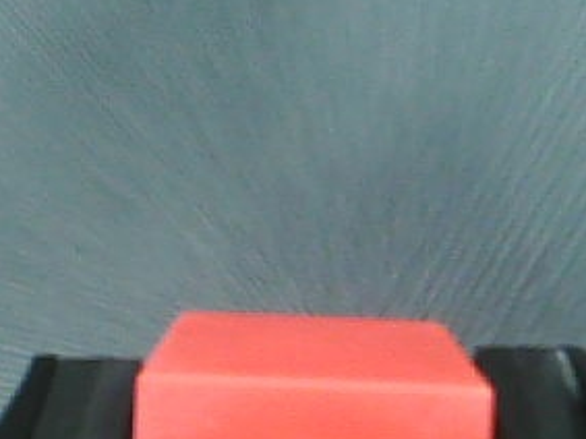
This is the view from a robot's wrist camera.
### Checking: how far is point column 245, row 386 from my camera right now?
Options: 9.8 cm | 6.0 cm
9.8 cm

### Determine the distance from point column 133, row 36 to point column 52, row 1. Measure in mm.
16 mm

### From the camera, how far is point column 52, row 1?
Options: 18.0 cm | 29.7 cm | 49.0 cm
18.0 cm

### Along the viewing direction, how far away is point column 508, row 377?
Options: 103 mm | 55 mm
103 mm

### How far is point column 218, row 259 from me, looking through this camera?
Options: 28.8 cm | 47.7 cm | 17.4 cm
17.4 cm

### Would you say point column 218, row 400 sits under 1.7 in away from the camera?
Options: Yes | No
No

